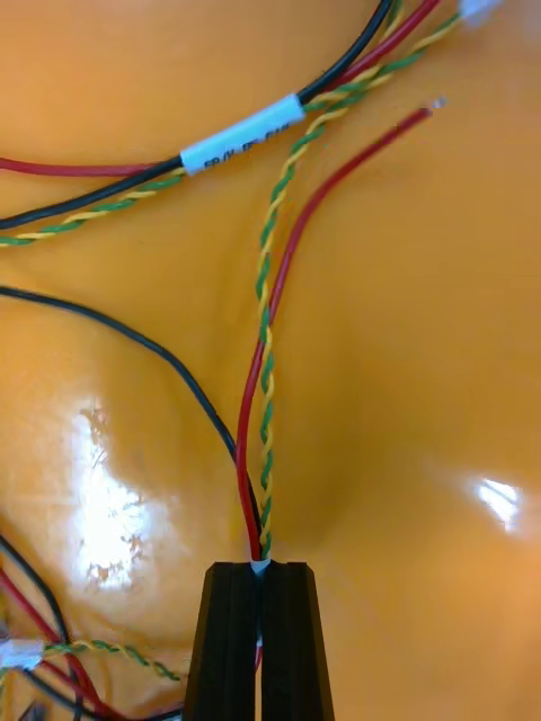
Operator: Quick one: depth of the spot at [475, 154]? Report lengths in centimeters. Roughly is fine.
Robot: Approximately 9 centimeters
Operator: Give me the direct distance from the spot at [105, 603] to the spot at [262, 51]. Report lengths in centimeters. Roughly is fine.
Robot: Approximately 13 centimeters
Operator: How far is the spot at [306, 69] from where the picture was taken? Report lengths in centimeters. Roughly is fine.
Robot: Approximately 8 centimeters
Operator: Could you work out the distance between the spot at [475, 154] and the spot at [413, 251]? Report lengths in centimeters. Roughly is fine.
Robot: Approximately 2 centimeters
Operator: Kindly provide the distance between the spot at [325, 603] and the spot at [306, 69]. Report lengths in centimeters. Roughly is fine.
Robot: Approximately 13 centimeters
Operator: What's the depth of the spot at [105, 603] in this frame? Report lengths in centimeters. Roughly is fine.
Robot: Approximately 12 centimeters
